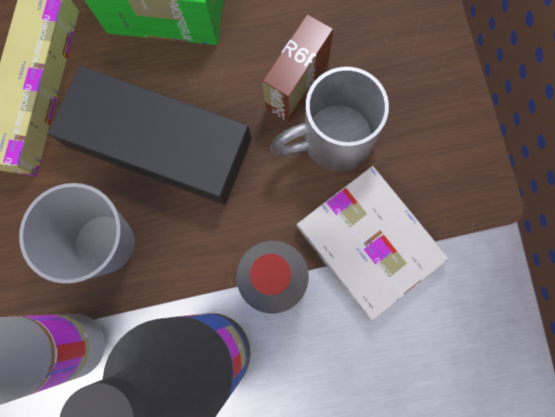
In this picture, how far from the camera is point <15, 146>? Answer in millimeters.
about 512 mm
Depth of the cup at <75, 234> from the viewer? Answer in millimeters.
about 526 mm
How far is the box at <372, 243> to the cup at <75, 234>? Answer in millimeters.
about 286 mm
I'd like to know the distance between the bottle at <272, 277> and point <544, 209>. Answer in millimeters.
about 649 mm
